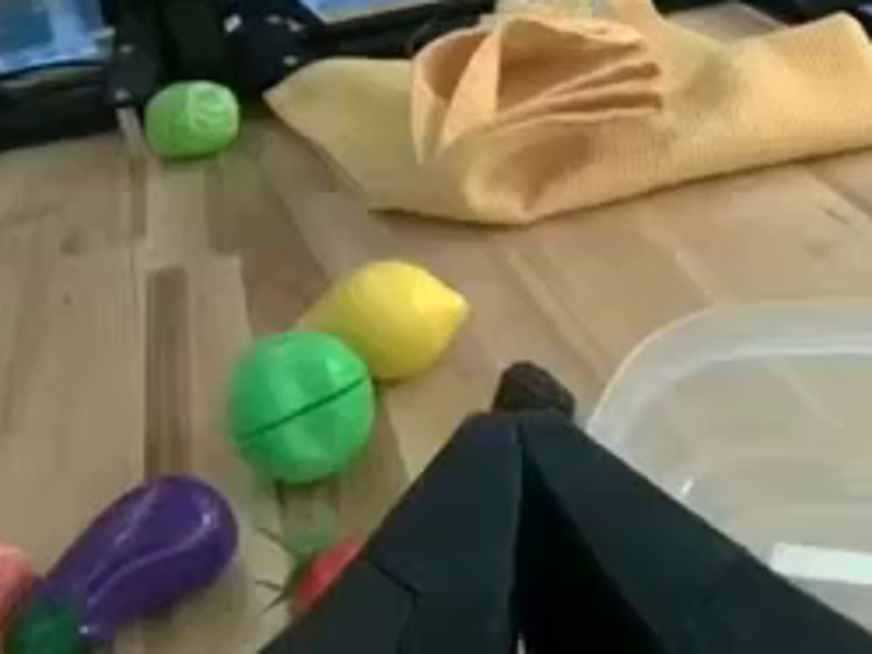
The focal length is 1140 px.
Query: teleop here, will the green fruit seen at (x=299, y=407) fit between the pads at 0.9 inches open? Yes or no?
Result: No.
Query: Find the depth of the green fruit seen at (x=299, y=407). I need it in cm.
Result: The depth is 35.7 centimeters.
